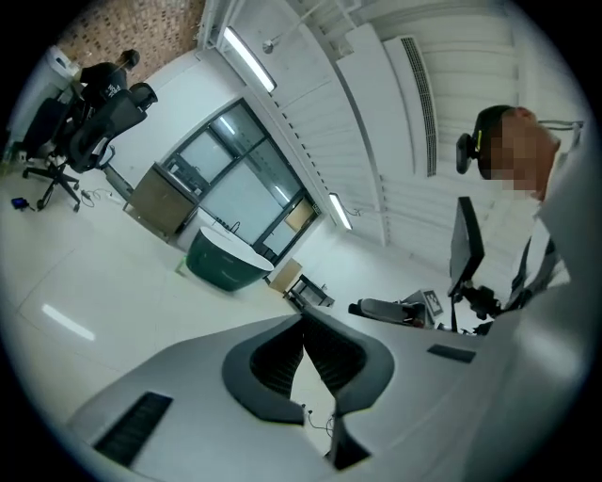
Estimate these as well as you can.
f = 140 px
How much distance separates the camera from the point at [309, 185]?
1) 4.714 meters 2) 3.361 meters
2)
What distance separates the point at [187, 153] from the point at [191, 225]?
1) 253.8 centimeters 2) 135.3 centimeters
2)
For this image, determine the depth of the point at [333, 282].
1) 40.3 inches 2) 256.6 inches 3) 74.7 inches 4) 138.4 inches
4)
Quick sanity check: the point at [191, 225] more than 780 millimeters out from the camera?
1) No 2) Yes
2)
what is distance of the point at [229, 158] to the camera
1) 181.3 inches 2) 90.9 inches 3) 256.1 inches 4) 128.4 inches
2)
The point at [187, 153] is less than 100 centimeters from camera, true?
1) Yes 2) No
2)
